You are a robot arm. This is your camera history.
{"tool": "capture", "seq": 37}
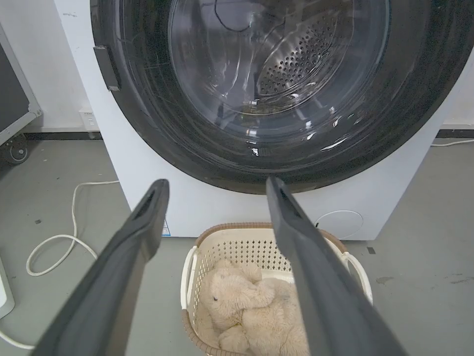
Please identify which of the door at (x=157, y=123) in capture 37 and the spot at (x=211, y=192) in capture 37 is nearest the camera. The door at (x=157, y=123) in capture 37
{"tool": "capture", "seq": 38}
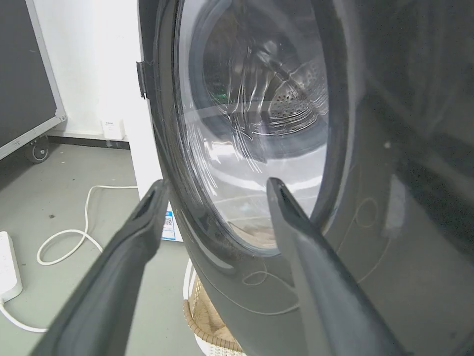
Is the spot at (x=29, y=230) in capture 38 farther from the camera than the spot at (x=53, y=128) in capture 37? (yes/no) No
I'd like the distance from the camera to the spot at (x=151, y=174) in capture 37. 48.6 cm
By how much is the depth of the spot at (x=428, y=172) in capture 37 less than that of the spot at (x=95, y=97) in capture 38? 15.8 cm
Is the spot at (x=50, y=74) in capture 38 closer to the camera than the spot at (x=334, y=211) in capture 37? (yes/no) No
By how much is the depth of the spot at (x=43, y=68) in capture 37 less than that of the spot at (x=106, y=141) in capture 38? 28.6 cm
